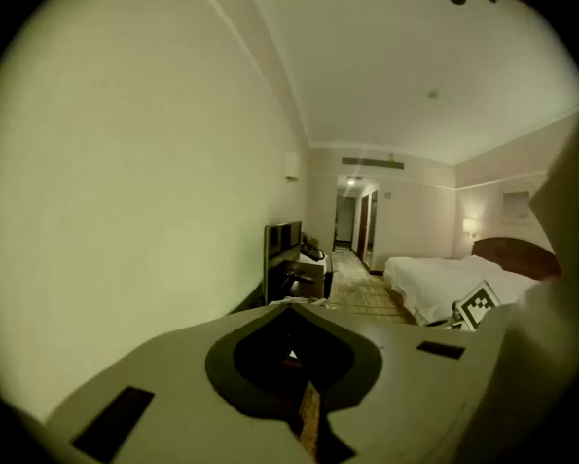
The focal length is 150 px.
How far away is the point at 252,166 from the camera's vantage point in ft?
2.701

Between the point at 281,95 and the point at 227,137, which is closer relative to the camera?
the point at 227,137

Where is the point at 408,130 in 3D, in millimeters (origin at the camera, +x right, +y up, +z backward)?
(1876, 1595, -1653)

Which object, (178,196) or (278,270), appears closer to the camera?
(178,196)

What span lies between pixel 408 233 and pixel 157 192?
403.8 cm

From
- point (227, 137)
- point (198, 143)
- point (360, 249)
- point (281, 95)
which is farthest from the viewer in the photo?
point (360, 249)

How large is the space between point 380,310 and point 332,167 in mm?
2728

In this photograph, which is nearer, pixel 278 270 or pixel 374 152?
pixel 278 270

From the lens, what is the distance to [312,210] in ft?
9.715

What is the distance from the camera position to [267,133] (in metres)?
0.947

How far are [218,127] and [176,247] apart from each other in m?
0.518

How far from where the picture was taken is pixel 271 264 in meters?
0.705

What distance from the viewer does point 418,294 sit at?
1488 millimetres

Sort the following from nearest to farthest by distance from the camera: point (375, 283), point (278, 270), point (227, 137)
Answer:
point (227, 137) < point (278, 270) < point (375, 283)

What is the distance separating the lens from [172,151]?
0.355 meters

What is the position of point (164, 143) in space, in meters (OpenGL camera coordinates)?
(-0.378, 0.266, -0.323)

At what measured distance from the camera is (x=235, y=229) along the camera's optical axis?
72.2 centimetres

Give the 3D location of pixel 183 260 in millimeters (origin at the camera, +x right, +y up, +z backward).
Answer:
(-363, -100, -436)

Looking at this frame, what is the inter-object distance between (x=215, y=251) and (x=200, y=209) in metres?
0.190

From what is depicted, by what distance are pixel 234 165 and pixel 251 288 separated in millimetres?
725

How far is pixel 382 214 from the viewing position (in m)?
2.951

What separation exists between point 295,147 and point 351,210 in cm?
328.7

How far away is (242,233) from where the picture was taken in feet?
2.573
